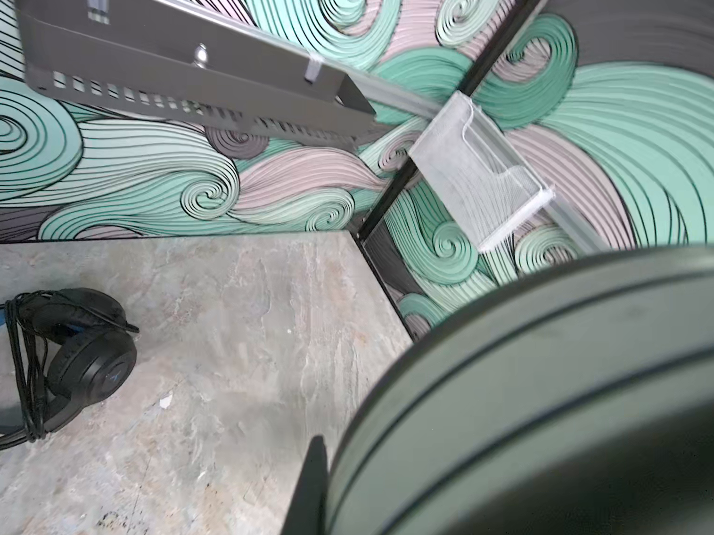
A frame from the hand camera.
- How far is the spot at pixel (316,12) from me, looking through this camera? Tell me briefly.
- It's roughly 47.9 centimeters from the lens.
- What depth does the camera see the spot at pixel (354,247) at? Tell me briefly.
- Depth: 92.0 centimeters.
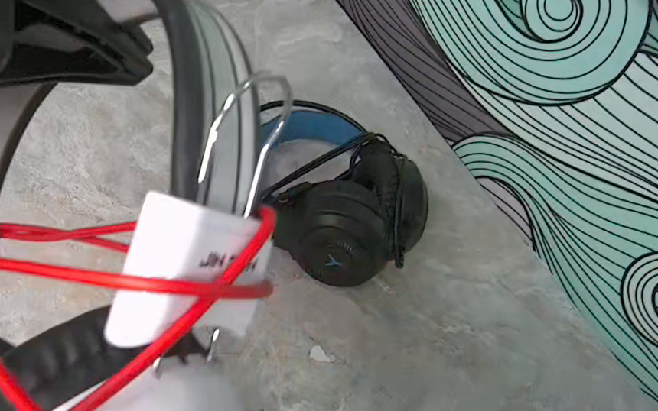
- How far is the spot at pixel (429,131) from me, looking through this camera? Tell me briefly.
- It's roughly 72.2 centimeters from the lens.
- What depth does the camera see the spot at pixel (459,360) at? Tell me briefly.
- Depth: 56.1 centimeters.
